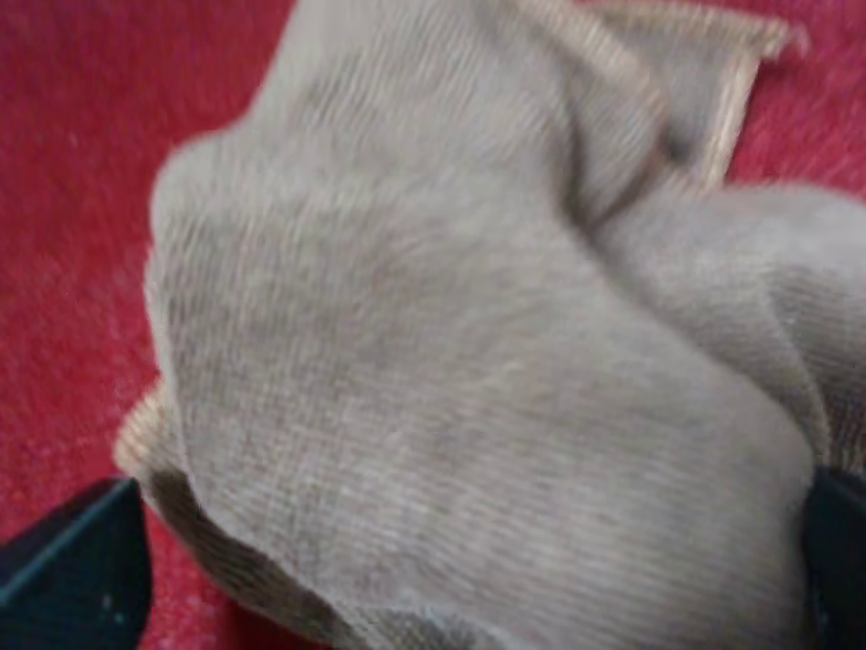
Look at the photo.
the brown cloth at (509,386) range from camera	0.119m
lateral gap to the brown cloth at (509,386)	right: 0.007m
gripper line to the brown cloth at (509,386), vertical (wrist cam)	up: 0.022m
